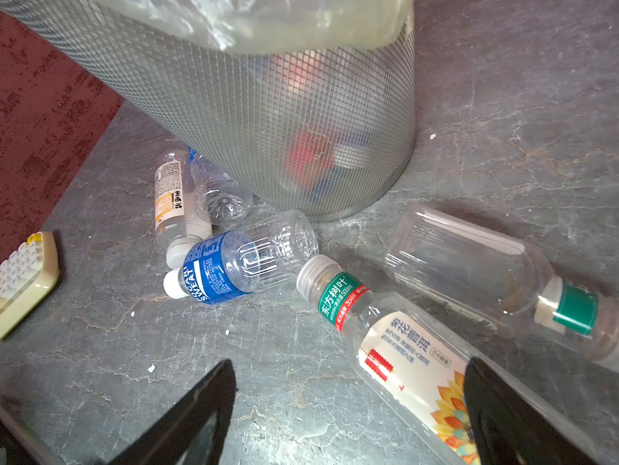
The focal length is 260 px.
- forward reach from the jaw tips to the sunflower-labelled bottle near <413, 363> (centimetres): 4.7
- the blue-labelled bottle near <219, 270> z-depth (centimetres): 23.8
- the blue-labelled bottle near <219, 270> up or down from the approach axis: down
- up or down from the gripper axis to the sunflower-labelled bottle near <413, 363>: down
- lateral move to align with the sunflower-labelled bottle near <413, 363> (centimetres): 4.3 to the right
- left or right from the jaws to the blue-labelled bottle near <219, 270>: left
